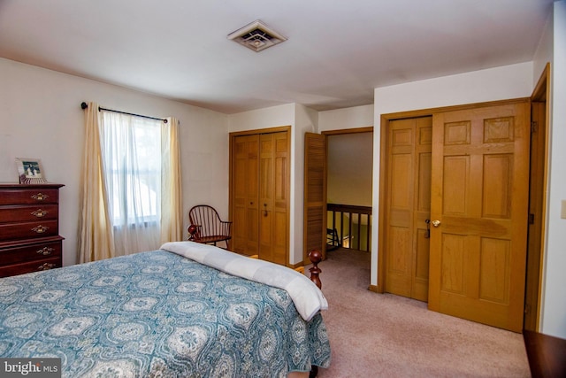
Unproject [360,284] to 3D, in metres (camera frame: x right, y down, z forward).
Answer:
(0.99, 1.23, 3.61)

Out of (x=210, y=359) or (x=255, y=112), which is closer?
(x=210, y=359)

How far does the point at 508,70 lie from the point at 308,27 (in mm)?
1963

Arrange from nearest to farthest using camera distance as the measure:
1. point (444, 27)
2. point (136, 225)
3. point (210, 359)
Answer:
point (210, 359) → point (444, 27) → point (136, 225)

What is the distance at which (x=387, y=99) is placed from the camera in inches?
128

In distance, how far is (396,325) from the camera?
2.59 meters

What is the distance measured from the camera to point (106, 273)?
190 centimetres

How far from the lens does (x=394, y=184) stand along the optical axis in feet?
10.9

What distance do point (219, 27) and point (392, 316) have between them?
116 inches

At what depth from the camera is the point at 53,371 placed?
3.12 feet

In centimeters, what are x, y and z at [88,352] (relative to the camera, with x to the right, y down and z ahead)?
(-72, 61, 104)

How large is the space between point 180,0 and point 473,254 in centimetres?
320

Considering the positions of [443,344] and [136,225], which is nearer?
[443,344]

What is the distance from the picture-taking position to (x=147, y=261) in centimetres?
219

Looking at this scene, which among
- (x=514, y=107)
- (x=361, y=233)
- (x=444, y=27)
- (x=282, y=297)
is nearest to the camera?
(x=282, y=297)

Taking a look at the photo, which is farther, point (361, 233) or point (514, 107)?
point (361, 233)

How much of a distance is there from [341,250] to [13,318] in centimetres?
468

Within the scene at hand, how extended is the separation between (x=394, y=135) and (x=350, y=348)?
2.29 m

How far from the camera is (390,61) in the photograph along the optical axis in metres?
2.57

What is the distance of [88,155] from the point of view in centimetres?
310

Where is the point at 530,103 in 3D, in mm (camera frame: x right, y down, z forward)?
(2154, -748, 2449)

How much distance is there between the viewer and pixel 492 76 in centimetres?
264

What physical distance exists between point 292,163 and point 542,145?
272cm
